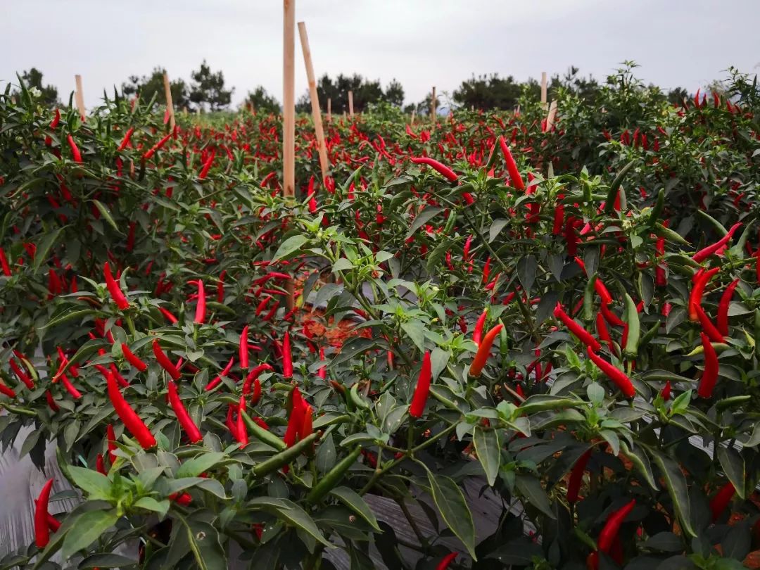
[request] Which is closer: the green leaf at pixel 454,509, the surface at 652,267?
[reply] The green leaf at pixel 454,509
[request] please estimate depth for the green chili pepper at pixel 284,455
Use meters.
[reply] 0.633 meters
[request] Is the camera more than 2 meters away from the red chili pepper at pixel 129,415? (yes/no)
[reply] No
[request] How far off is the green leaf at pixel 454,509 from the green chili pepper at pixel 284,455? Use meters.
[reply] 0.166 meters
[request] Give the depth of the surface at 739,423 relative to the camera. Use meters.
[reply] 0.731 meters
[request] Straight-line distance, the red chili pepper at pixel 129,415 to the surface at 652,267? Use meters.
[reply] 0.581 meters
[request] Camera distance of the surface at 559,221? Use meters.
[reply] 0.877 meters
